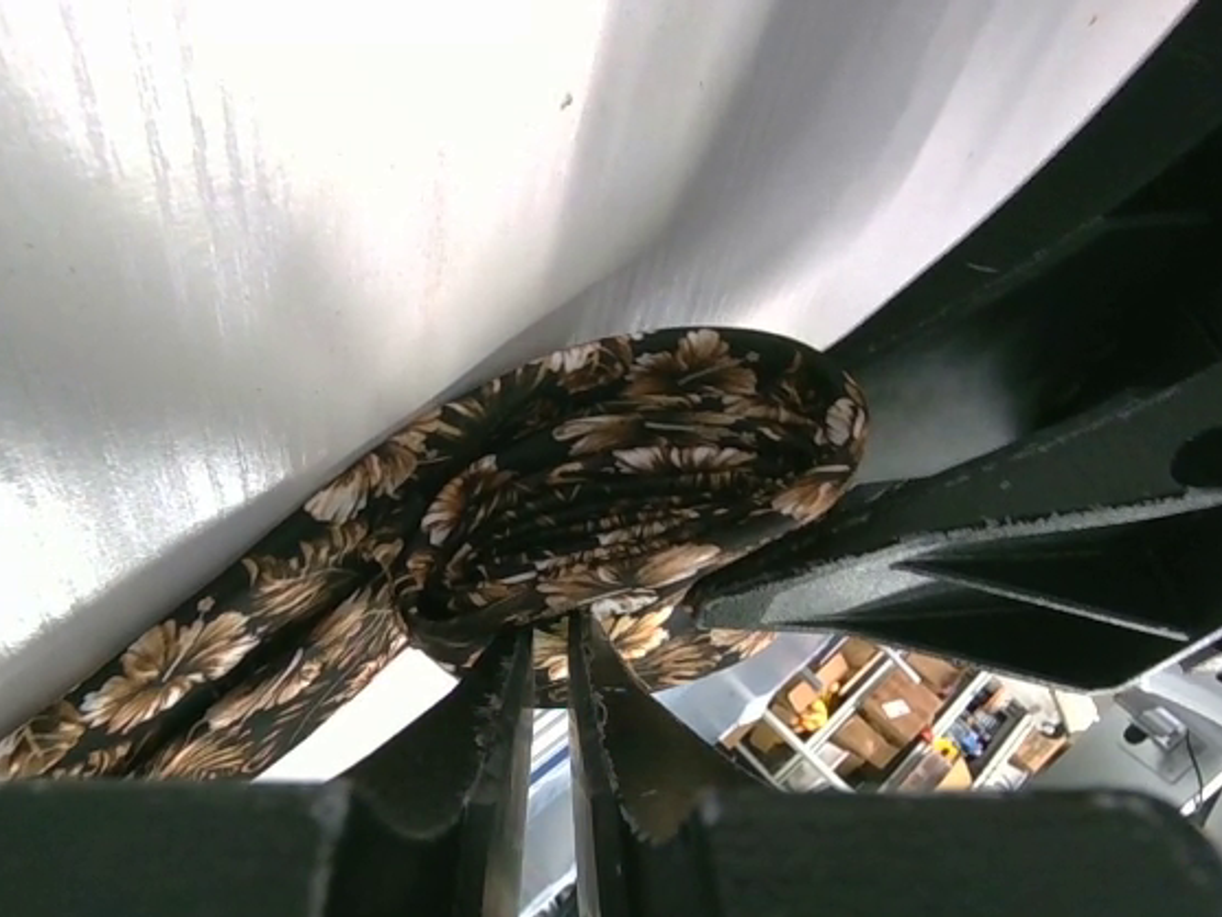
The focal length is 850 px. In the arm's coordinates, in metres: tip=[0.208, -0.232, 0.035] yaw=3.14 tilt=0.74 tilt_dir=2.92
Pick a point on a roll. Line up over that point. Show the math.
Roll: pixel (604, 472)
Spot straight below the gripper: (444, 526)
Gap right in the picture: about 0.018 m
Gap up in the picture: about 0.026 m
Picture right, in the arm's axes = (cos(yaw), sin(yaw)) = (cos(3.14), sin(3.14)) = (-1.000, 0.002)
Picture up, in the arm's axes = (-sin(yaw), cos(yaw)) = (-0.002, -1.000)
Move = gap right * picture right + gap up * picture up = 0.018 * (-1.000, 0.002) + 0.026 * (-0.002, -1.000) = (-0.018, -0.026) m
New position = tip + move = (0.208, -0.232) + (-0.018, -0.026) = (0.190, -0.258) m
Distance to move = sqrt((-0.018)^2 + (-0.026)^2) = 0.032 m
Lined up already (within 0.02 m)? 0.032 >= 0.02, so no
